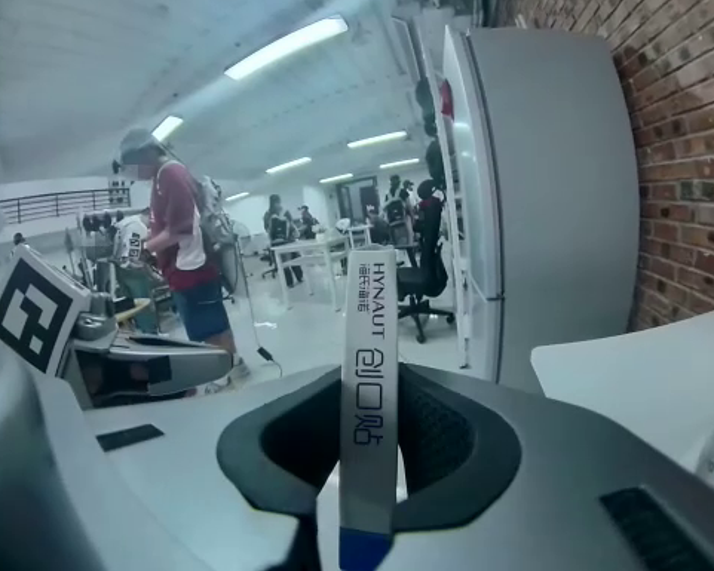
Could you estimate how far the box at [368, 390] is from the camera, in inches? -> It's 3.9 in away.
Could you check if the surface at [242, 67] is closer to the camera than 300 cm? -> Yes.
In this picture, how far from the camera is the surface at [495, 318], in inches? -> Roughly 24.2 in from the viewpoint.
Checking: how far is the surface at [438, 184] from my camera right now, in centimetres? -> Looks like 137.2 cm.
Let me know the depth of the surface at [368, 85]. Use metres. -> Somewhere near 2.321 m.
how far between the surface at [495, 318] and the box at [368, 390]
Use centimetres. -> Roughly 66.2 cm in a straight line.
